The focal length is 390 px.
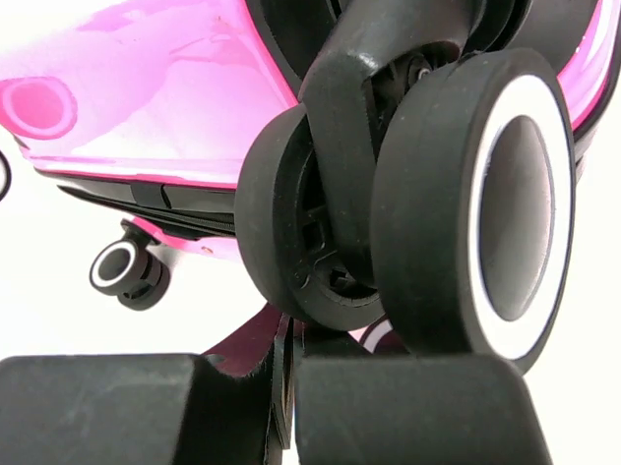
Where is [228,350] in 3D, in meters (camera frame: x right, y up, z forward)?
(-0.017, -0.025, 0.081)

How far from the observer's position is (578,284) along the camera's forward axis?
8.36 inches

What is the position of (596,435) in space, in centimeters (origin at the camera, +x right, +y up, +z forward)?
(13.2, -9.3, 17.5)

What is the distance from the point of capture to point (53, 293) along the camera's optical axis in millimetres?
467

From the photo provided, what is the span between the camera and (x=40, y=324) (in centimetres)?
44.1

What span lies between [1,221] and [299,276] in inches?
31.49

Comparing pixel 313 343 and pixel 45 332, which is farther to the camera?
pixel 45 332

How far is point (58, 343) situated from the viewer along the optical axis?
1.329 ft

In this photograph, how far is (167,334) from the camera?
1.116ft

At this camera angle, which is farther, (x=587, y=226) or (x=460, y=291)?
(x=587, y=226)

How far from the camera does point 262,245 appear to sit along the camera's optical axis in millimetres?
87

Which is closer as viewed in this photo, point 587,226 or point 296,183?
point 296,183

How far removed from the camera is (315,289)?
0.091 m

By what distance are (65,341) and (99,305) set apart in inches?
1.95

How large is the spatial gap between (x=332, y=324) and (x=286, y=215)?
0.029 metres

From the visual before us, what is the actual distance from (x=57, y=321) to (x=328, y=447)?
49.5 centimetres

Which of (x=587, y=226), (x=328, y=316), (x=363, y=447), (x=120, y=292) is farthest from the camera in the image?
(x=120, y=292)

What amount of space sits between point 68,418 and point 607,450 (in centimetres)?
22.3

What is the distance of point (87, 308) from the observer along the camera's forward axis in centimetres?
41.8

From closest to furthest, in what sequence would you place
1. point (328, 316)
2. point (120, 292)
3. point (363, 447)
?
point (363, 447) < point (328, 316) < point (120, 292)

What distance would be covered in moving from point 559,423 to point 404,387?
205mm

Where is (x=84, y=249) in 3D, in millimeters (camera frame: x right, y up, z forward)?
(-288, -21, 492)

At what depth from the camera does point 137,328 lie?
36.3 centimetres
